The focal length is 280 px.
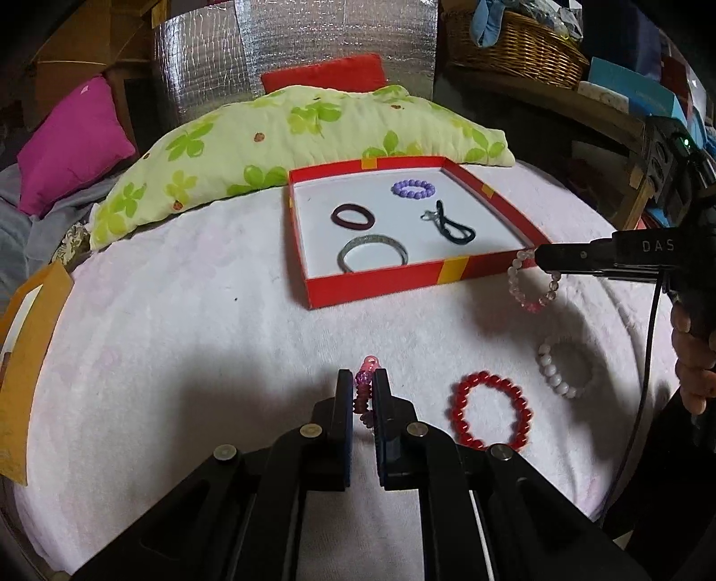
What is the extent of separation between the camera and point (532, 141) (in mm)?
751

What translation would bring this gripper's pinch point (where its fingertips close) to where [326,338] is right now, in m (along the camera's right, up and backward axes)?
(-0.024, 0.010, -0.078)

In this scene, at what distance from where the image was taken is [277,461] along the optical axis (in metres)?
0.07

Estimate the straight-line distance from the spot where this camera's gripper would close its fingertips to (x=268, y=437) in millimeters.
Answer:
80

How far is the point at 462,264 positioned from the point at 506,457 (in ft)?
0.62

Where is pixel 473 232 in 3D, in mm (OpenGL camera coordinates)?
(129, 82, -279)

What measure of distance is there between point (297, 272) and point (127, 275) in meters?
0.25

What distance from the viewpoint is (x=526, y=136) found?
0.77m

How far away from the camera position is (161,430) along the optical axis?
15.1cm

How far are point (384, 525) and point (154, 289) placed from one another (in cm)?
31.3

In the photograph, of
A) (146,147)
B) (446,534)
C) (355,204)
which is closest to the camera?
(446,534)

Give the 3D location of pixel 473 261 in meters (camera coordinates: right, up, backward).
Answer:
(0.102, 0.040, -0.226)

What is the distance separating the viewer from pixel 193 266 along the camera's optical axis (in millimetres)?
272

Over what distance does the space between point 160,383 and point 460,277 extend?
0.28 metres

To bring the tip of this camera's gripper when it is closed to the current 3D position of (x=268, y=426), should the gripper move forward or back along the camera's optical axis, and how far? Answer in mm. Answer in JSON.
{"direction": "forward", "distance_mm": 32}

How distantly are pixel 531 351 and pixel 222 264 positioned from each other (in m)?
0.31

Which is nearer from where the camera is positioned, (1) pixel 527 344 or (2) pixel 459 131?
(1) pixel 527 344

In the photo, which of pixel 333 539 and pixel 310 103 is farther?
pixel 310 103

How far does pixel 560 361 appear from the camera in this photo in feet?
0.60

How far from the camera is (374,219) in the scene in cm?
30.3

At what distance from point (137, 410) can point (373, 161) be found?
44.6 cm

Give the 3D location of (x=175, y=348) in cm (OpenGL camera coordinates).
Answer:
(-15.8, -3.7, -19.9)

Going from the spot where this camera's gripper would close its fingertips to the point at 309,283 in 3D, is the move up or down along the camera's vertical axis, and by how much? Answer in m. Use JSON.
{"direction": "up", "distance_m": 0.052}

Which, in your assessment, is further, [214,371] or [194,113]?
[194,113]

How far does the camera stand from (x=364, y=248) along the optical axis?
272 mm

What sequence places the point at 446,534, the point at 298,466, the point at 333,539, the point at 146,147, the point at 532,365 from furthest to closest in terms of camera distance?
the point at 146,147, the point at 532,365, the point at 333,539, the point at 298,466, the point at 446,534

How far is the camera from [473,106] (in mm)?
856
